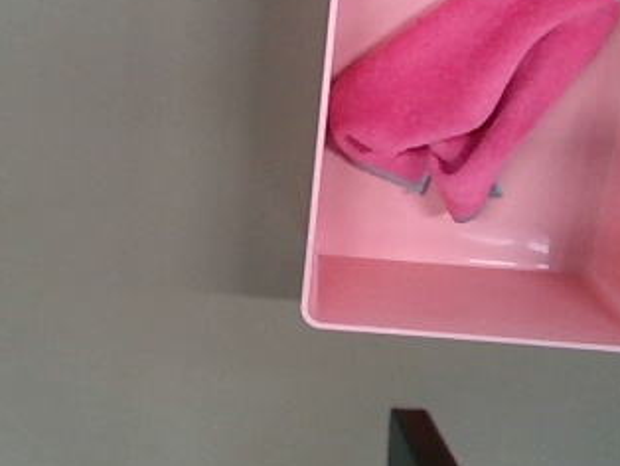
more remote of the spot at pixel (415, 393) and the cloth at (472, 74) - The spot at pixel (415, 393).
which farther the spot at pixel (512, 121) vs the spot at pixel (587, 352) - The spot at pixel (587, 352).
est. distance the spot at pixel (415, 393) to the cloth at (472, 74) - 27.7 cm.
